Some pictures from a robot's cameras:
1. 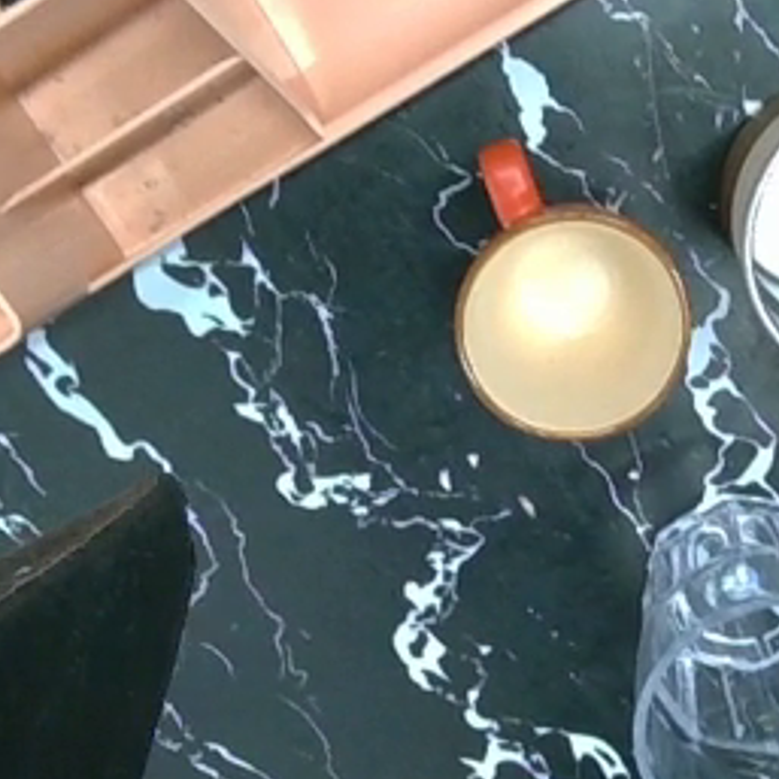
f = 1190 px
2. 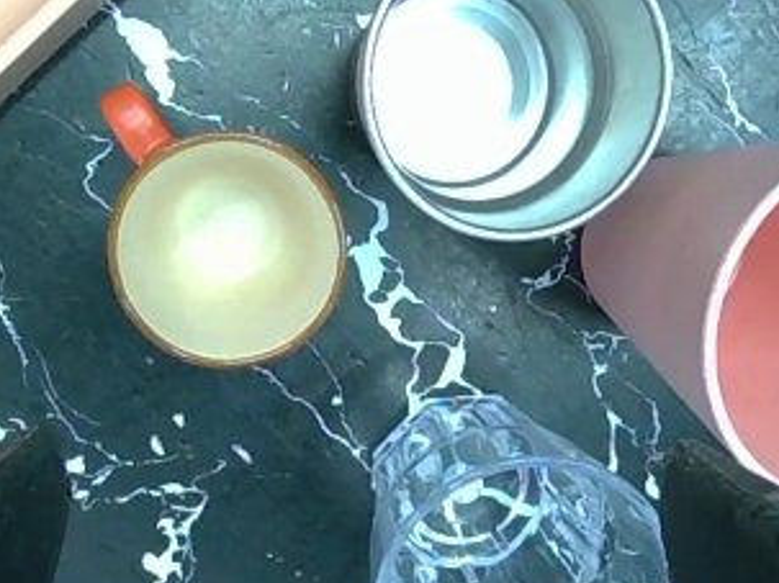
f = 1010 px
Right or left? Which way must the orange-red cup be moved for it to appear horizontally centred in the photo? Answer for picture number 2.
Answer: Right.
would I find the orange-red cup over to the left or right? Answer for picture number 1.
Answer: Right.
